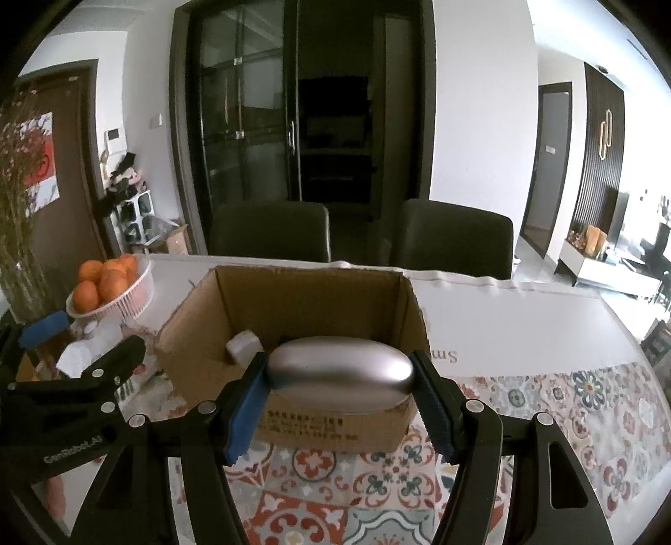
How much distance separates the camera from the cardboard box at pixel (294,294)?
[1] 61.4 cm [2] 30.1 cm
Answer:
2
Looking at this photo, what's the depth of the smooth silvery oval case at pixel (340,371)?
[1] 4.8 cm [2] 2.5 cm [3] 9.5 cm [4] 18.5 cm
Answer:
3
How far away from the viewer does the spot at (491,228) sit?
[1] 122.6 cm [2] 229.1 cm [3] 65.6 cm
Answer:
3
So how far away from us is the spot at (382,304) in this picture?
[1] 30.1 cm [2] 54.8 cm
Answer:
1
